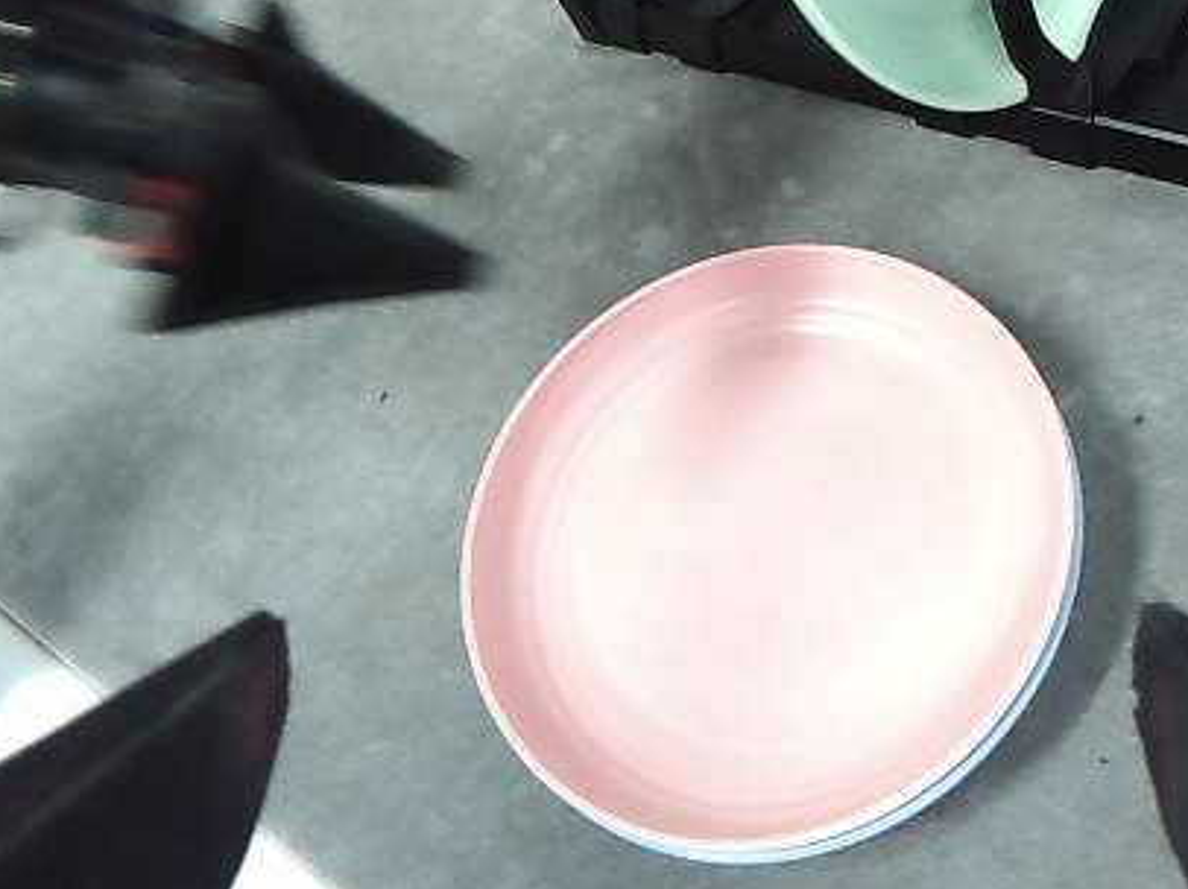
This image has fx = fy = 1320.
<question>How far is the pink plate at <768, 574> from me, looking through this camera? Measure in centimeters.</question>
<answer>Depth: 42.9 centimeters.</answer>
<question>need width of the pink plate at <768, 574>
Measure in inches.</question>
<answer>7.8 inches</answer>
